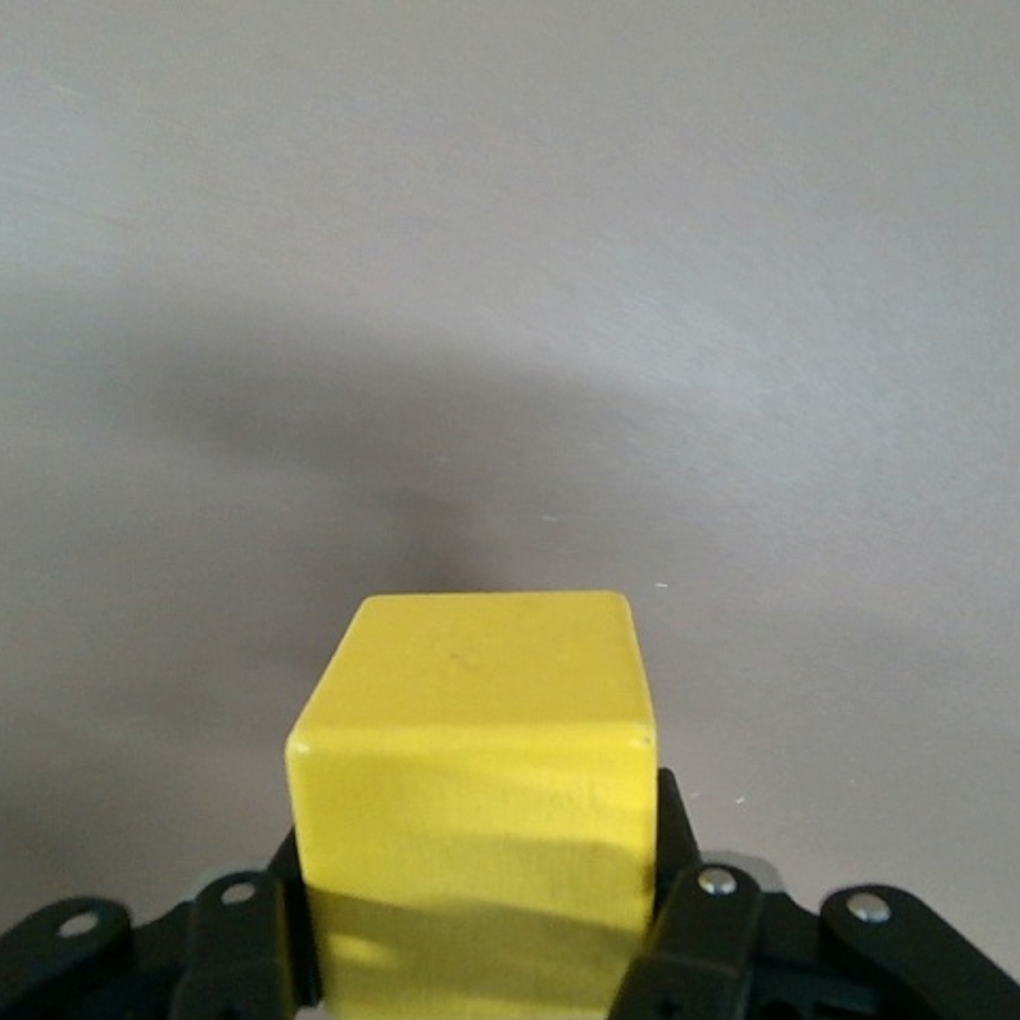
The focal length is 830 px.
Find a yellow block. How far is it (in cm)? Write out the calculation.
Position in the image: (474, 738)
Opposite edges: (294, 806), (655, 806)
Apparent size = 655 - 294 = 361 px
Real size ~ 5.2 cm
Depth = focal length * real size / apparent size = 830 * 5.2 / 361 = 12.0 cm
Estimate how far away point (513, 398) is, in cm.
26.2
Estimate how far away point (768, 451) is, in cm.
26.4
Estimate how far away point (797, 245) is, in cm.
25.5
